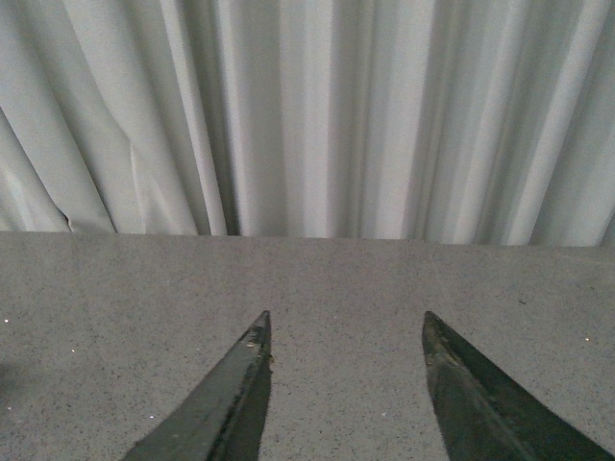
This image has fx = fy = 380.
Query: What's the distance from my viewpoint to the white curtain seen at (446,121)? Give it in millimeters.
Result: 626 mm
